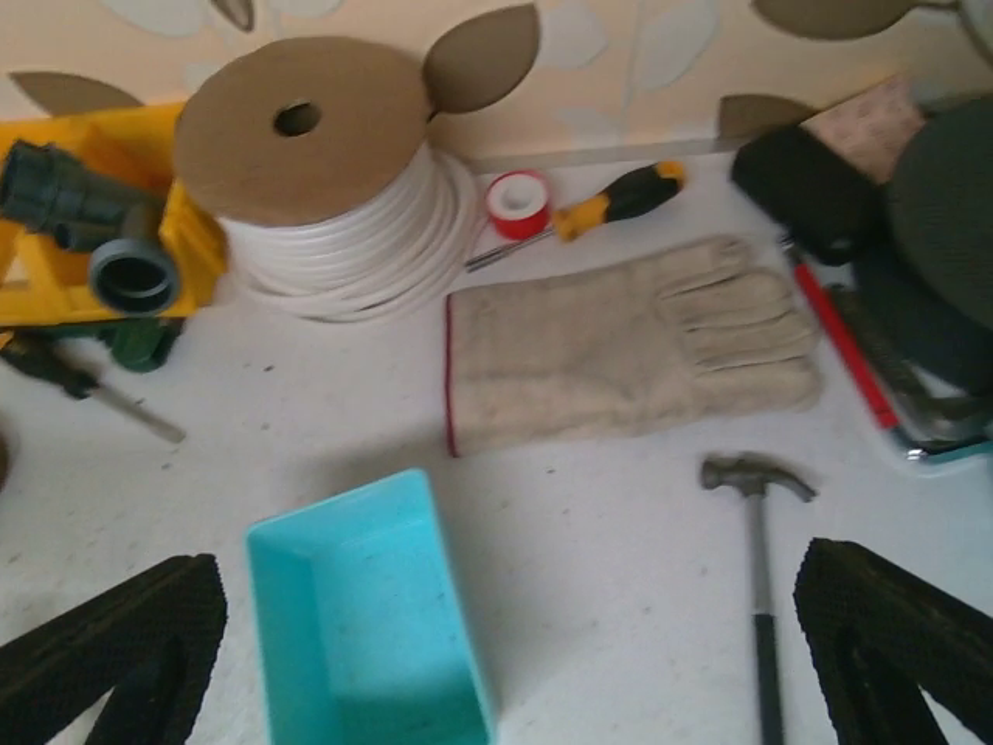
Prompt: How far ahead of your fingertips is the screwdriver at (646, 187), counting only the way the gripper faces?
Response: 39.5 cm

Prompt: vertical gripper-frame offset to the teal bin at (363, 637)?
Response: down 23.5 cm

Prompt: On which side, left or right, of the fingers is the teal bin at (363, 637)?
Response: left

Prompt: How much distance separates the camera from the teal bin at (363, 637)?
Response: 36.3 cm

